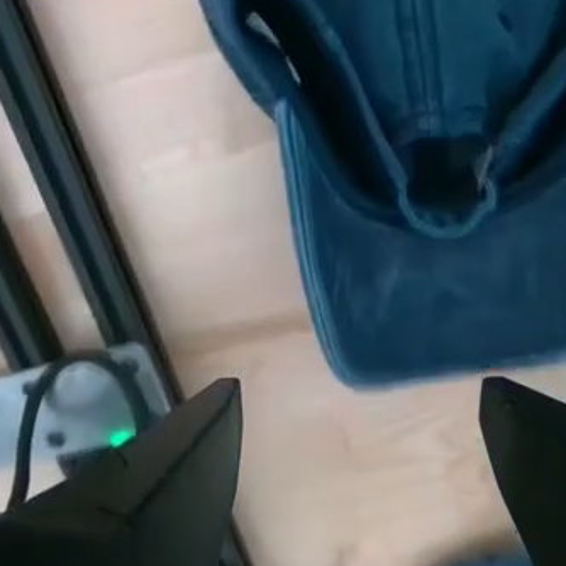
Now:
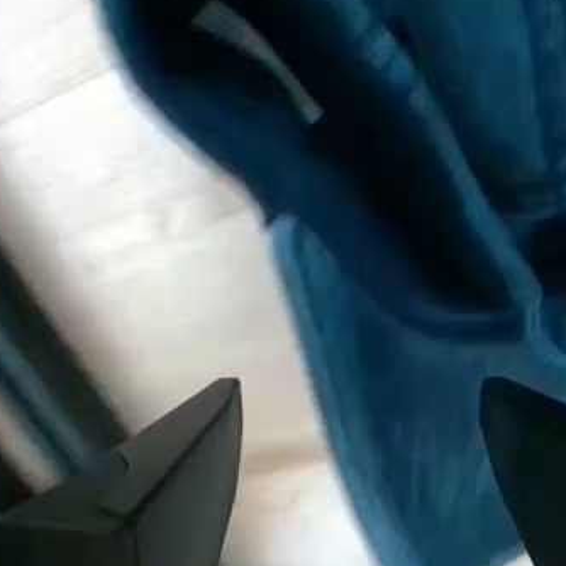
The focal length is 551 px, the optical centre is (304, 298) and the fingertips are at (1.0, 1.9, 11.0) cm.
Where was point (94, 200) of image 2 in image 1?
[154, 135]
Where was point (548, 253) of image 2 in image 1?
[413, 162]
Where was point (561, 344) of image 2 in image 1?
[420, 217]
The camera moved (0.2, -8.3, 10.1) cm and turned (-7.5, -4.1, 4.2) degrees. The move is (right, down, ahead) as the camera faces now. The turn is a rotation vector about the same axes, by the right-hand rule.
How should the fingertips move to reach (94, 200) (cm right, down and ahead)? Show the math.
Match in image 1: (154, 135)
Lens distortion: small
With the camera's turn undone = (154, 135) rotated by (7.5, 4.1, -4.2) degrees = (175, 67)
Parallax in y = 67 - 200 = -133 px
Pixels from centre = 67 - 298 = -231 px
Depth = (focal length · move down - pixels from centre · move ahead) / parallax = (551 · (-8.3) - (-231) · 10.1) / (-133) = (-4573.3 - (-2333.1)) / (-133) = -2240.2 / (-133) = 16.8 cm
Right of the camera = (x - centre x) · depth / focal length = (94 - 304) · 16.8 / 551 = -6.4 cm
Down from the camera = (y - centre y) · depth / focal length = (200 - 298) · 16.8 / 551 = -3.0 cm
Offset = (right, down, depth) - fingertips = (-6.4, -3.0, 16.8) - (1.0, 1.9, 11.0) = (-7.4, -4.9, 5.8) cm
Would the fingertips close on that exact spot? no
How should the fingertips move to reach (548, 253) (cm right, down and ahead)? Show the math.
Match in image 1: (413, 162)
Lens distortion: small
With the camera's turn undone = (413, 162) rotated by (7.5, 4.1, -4.2) degrees = (447, 70)
Parallax in y = 70 - 253 = -183 px
Pixels from centre = 70 - 298 = -228 px
Depth = (focal length · move down - pixels from centre · move ahead) / parallax = (551 · (-8.3) - (-228) · 10.1) / (-183) = (-4573.3 - (-2302.8)) / (-183) = -2270.5 / (-183) = 12.4 cm
Right of the camera = (x - centre x) · depth / focal length = (548 - 304) · 12.4 / 551 = 5.5 cm
Down from the camera = (y - centre y) · depth / focal length = (253 - 298) · 12.4 / 551 = -1.0 cm
Offset = (right, down, depth) - fingertips = (5.5, -1.0, 12.4) - (1.0, 1.9, 11.0) = (4.5, -2.9, 1.4) cm
Would the fingertips close on that exact spot? no
